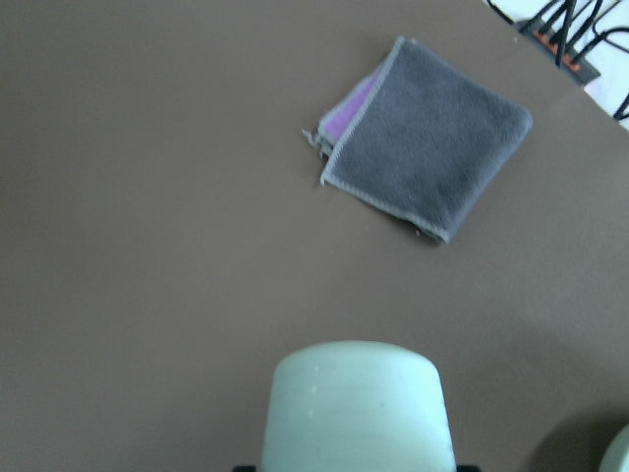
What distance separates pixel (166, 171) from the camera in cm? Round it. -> approx. 36cm
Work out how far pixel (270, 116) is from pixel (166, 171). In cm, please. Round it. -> approx. 9cm
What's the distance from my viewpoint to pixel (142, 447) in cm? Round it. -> approx. 30cm
